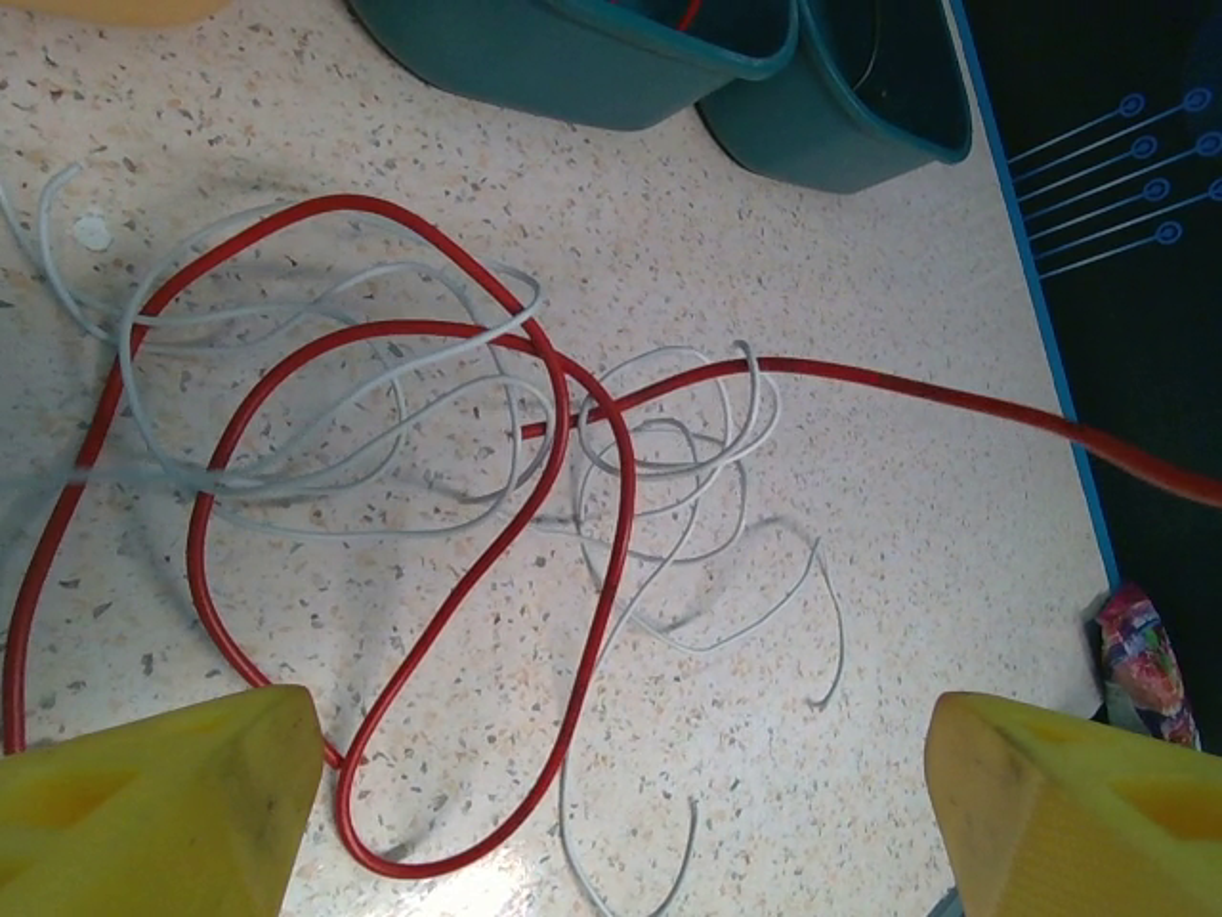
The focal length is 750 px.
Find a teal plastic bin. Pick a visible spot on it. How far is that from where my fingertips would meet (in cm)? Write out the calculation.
Where the fingertips would meet: at (621, 730), depth ≈ 9.3 cm
Teal plastic bin: at (587, 62), depth ≈ 21.8 cm
Ahead = object depth − fingertip depth = 21.8 − 9.3 = 12.5 cm
Right of the fingertips ≈ -0.8 cm
Down from the fingertips ≈ -15.1 cm
Distance = √(ahead² + right² + down²) = √(12.5² + (-0.8)² + (-15.1)²) = 19.6 cm
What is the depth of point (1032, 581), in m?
0.479
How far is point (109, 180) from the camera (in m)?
0.166
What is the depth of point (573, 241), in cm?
26.2
